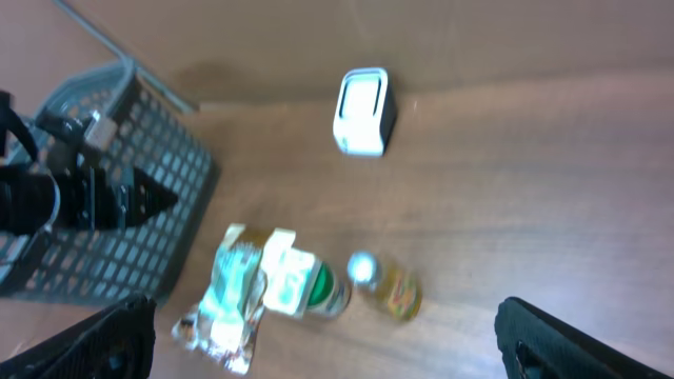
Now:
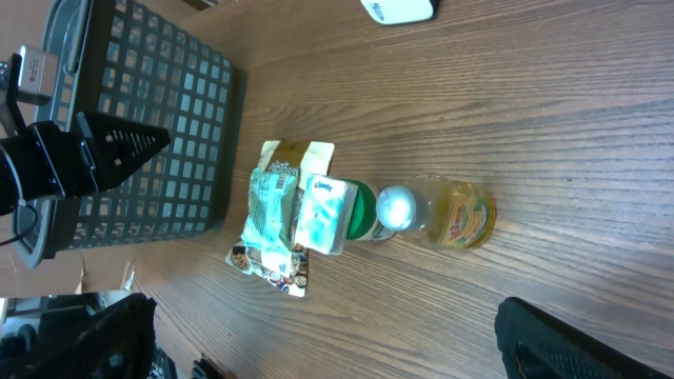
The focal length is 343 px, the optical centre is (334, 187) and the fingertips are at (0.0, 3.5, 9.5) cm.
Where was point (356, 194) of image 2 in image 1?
[320, 266]
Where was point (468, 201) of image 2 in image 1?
[405, 278]
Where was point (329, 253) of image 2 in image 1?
[294, 313]
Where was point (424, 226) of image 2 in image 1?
[377, 286]
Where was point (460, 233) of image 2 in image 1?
[399, 299]
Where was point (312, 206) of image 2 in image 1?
[284, 273]
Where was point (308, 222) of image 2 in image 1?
[278, 285]
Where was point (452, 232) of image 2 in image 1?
[394, 297]
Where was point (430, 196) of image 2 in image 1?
[383, 263]
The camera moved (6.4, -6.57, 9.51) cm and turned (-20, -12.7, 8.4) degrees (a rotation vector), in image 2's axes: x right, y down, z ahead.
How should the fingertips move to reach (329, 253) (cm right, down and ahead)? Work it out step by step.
Same point in image 1: (294, 313)
Lens distortion: small
Corrected for the turn = (294, 313) rotated by (20, 12.7, -8.4) degrees = (380, 187)
Parallax in y = 187 - 253 = -66 px
Pixels from centre = 187 - 187 = 0 px
Depth = (focal length · move down - pixels from centre · move ahead) / parallax = (343 · (-6.57) - 0 · 9.51) / (-66) = (-2253.51 - 0) / (-66) = -2253.51 / (-66) = 34.1 cm
Right of the camera = (x - centre x) · depth / focal length = (329 - 334) · 34.1 / 343 = -0.5 cm
Down from the camera = (y - centre y) · depth / focal length = (253 - 187) · 34.1 / 343 = 6.6 cm
From the fingertips = (right, down, depth) - fingertips = (-0.5, 6.6, 34.1) - (0.0, 3.5, 9.5) = (-0.5, 3.1, 24.6) cm
Between the fingers? no
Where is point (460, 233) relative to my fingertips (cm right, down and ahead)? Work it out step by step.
Same point in image 1: (399, 299)
Lens distortion: small
Corrected for the turn = (399, 299) rotated by (20, 12.7, -8.4) degrees = (486, 162)
Parallax in y = 162 - 233 = -71 px
Pixels from centre = 162 - 187 = -25 px
Depth = (focal length · move down - pixels from centre · move ahead) / parallax = (343 · (-6.57) - (-25) · 9.51) / (-71) = (-2253.51 - (-237.75)) / (-71) = -2015.76 / (-71) = 28.4 cm
Right of the camera = (x - centre x) · depth / focal length = (460 - 334) · 28.4 / 343 = 10.4 cm
Down from the camera = (y - centre y) · depth / focal length = (233 - 187) · 28.4 / 343 = 3.8 cm
From the fingertips = (right, down, depth) - fingertips = (10.4, 3.8, 28.4) - (0.0, 3.5, 9.5) = (10.4, 0.3, 18.9) cm
Between the fingers? no
